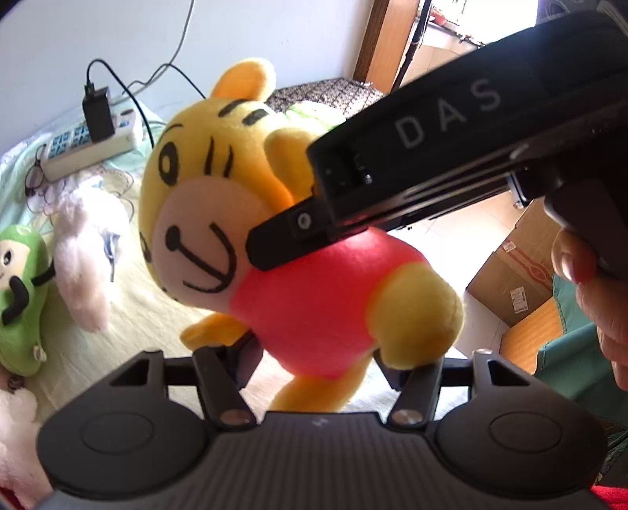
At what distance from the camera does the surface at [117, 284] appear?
0.190 meters
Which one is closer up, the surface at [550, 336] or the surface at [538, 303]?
The surface at [550, 336]
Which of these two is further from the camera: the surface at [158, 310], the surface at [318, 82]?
The surface at [318, 82]
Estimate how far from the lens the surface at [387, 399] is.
0.178 meters
